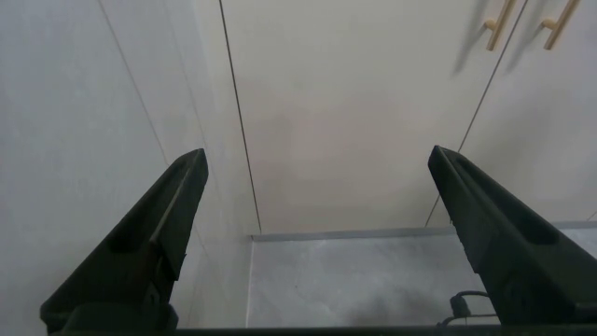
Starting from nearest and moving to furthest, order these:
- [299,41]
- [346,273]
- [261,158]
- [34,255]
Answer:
[34,255]
[299,41]
[261,158]
[346,273]

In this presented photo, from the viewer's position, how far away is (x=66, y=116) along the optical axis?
0.504 ft

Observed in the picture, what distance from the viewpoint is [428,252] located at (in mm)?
769

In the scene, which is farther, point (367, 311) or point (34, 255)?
point (367, 311)

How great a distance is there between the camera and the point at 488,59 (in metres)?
0.430

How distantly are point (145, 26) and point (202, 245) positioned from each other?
0.831 ft

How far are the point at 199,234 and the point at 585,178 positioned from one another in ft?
2.481

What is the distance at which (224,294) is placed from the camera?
48.3cm

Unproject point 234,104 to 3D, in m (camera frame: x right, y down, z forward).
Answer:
(-0.100, -0.107, 0.478)

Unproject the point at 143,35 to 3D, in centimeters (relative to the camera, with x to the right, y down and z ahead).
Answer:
(-12.0, -10.6, 23.2)

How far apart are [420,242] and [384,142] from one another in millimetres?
389

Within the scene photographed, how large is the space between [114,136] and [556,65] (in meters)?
0.574

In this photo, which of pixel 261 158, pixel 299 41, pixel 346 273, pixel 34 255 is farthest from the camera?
pixel 346 273

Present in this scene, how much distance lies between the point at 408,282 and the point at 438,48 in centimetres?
53.8

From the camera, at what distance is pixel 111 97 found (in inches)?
7.52

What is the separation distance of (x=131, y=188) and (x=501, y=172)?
64.5cm

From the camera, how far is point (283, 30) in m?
0.389

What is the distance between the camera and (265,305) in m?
0.687

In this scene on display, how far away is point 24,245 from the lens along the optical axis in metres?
0.127

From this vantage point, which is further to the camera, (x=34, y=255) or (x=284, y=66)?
(x=284, y=66)

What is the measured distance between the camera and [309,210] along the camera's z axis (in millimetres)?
652

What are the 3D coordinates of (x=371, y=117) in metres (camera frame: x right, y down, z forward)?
(0.119, -0.089, 0.490)
